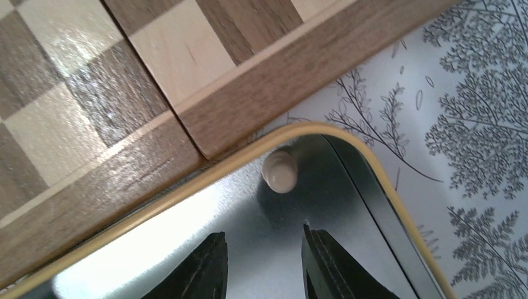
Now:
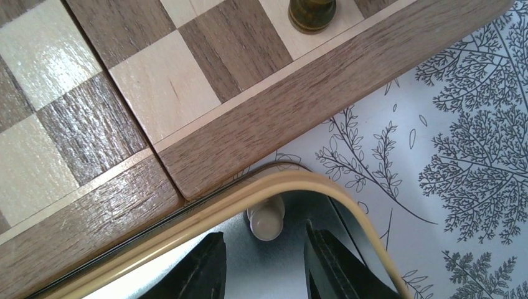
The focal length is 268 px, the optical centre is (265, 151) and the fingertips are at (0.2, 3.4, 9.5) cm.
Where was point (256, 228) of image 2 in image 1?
[271, 182]
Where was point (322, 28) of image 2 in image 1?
out of view
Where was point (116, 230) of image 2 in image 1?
[142, 188]
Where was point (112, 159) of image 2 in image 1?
[136, 122]
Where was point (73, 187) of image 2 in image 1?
[101, 149]
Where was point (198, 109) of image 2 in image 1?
[214, 72]
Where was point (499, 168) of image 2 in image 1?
[504, 126]
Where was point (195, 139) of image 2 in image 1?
[213, 101]
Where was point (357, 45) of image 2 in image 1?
[365, 5]
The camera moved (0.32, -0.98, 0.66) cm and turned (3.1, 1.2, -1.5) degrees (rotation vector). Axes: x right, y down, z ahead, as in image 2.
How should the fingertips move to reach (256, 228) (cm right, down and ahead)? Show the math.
Same point in image 1: (271, 182)
Lens distortion: small
With the camera's turn undone = (271, 182) rotated by (-3.1, -1.2, 1.5) degrees = (264, 197)
Disparity in y = 197 − 228 = -31 px
Pixels from centre = 197 − 151 = 46 px
Depth = (focal length × move down − pixels from centre × move ahead) ÷ disparity = (268 × (-0.98) − 46 × 0.66) ÷ (-31) = (-262.64 − 30.36) ÷ (-31) = -293 ÷ (-31) = 9.5 cm
Right of the camera = (x − centre x) × depth ÷ focal length = (256 − 265) × 9.5 ÷ 268 = -0.3 cm
Down from the camera = (y − centre y) × depth ÷ focal length = (228 − 151) × 9.5 ÷ 268 = 2.7 cm
From the fingertips = (right, down, depth) − fingertips = (-0.3, 2.7, 9.5) − (0.2, 3.4, 9.5) = (-0.5, -0.7, 0.0) cm
Between the fingers? yes
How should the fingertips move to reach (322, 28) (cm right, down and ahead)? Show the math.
Same point in image 1: out of view, so can't triangulate
Depth ≈ 9.2 cm
Right of the camera = (x − centre x) × depth ÷ focal length = (322 − 265) × 9.2 ÷ 268 = 2.0 cm
Down from the camera = (y − centre y) × depth ÷ focal length = (28 − 151) × 9.2 ÷ 268 = -4.2 cm
From the fingertips = (right, down, depth) − fingertips = (2.0, -4.2, 9.2) − (0.2, 3.4, 9.5) = (1.8, -7.6, -0.3) cm
Between the fingers? no
